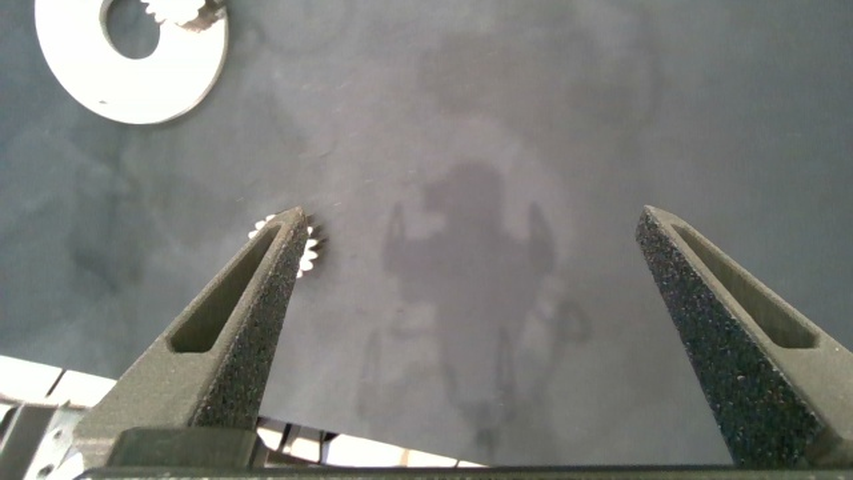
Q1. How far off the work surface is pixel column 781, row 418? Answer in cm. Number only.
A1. 26.8

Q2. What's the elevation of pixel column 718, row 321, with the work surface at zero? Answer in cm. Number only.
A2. 24.9

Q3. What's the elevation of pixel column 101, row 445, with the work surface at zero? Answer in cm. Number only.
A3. 28.3

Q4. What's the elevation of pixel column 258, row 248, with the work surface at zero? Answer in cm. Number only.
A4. 23.5

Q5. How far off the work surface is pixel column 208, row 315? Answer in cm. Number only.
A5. 25.6

